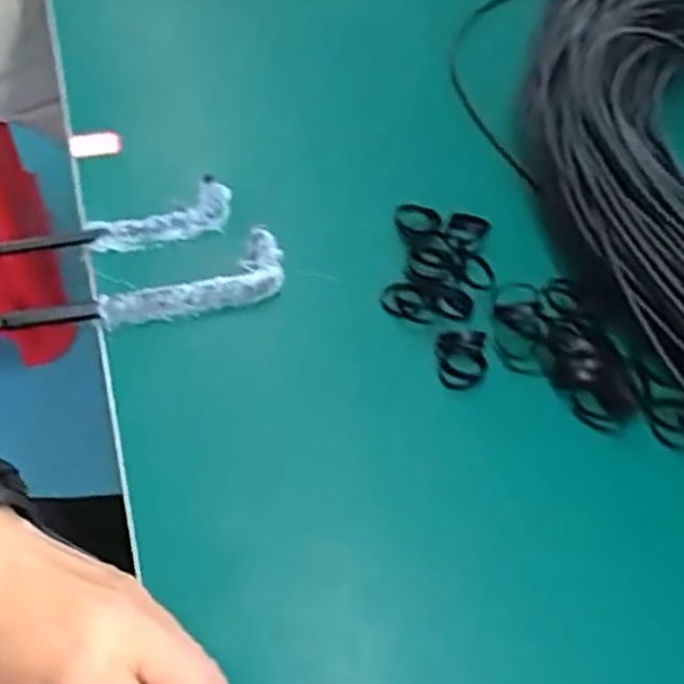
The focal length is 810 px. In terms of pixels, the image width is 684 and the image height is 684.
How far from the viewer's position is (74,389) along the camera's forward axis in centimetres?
121.7

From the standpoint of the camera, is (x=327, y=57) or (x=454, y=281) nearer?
(x=454, y=281)

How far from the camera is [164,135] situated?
0.964 metres

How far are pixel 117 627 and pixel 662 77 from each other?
0.552 meters

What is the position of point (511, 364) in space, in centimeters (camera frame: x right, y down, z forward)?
(9.6, 1.3, 49.0)

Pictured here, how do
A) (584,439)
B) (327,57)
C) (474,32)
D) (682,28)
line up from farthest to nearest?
(327,57)
(474,32)
(682,28)
(584,439)

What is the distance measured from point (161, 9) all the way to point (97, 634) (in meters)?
0.754

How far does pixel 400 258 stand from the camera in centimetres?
53.5

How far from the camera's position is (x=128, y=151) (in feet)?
3.195

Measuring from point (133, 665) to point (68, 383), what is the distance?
1004 mm

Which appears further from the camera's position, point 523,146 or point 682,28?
point 682,28

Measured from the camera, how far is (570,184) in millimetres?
500

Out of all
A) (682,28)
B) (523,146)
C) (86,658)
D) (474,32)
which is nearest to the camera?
(86,658)

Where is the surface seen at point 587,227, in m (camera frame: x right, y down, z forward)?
(0.144, -0.069, 0.508)

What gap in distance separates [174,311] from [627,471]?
268 mm

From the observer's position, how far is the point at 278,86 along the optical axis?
89.8 centimetres

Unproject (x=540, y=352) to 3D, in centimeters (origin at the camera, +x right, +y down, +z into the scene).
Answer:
(11.3, 0.6, 49.2)

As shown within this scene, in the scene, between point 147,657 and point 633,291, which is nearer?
point 147,657

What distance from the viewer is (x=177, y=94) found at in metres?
0.931

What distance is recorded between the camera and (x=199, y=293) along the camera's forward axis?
47.8 cm

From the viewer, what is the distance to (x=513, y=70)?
0.686 metres

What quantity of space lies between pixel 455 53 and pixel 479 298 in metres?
0.329

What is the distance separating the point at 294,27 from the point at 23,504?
2.216 ft
